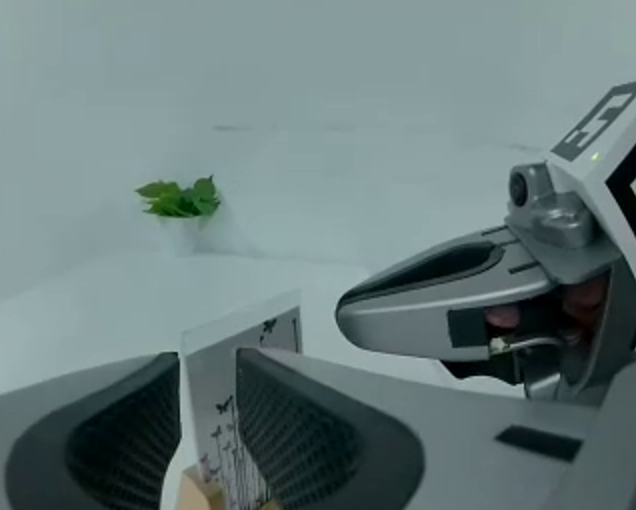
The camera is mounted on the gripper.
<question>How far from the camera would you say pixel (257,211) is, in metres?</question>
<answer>About 0.690 metres from the camera.</answer>
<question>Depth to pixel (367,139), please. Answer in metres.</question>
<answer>Its depth is about 0.677 metres.</answer>
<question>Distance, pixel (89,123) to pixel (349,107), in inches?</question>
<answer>Somewhere around 25.8 inches.</answer>
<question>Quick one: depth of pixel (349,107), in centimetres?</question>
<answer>Its depth is about 65.3 centimetres.</answer>
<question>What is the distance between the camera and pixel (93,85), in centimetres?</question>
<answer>Close to 54.5 centimetres.</answer>
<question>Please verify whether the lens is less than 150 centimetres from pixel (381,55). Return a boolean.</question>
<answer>True</answer>
